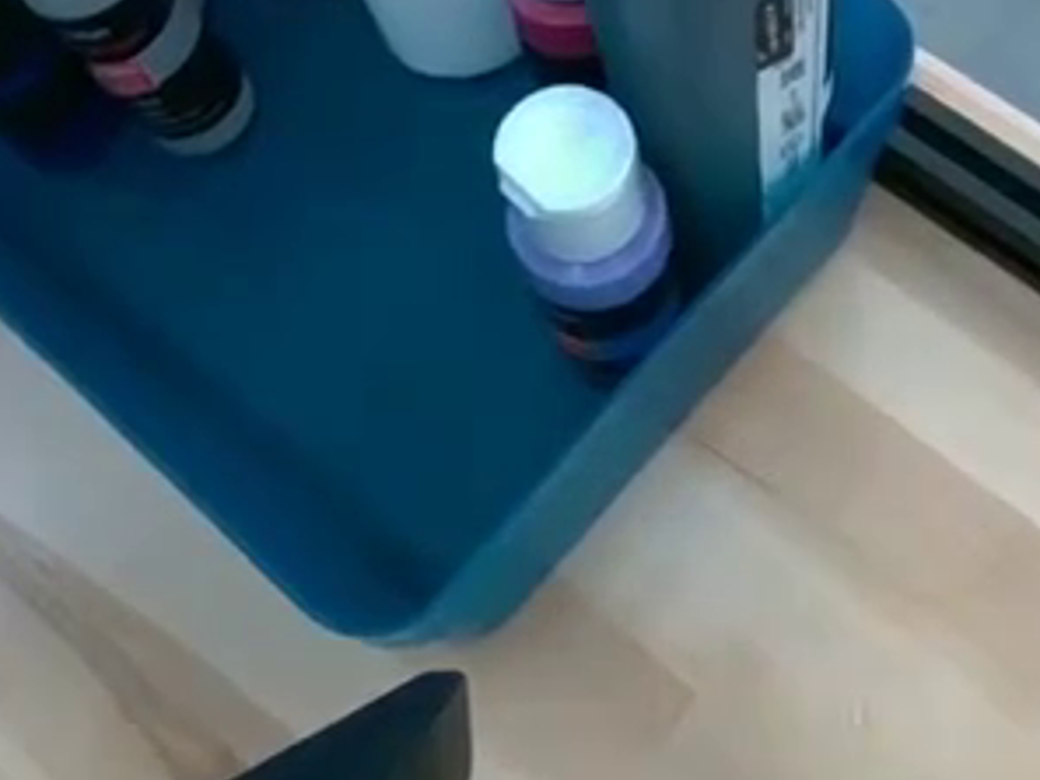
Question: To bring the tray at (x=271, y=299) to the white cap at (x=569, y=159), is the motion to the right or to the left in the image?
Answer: right

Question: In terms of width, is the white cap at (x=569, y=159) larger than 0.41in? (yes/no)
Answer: yes

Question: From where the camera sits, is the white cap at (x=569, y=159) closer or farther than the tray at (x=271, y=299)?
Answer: closer

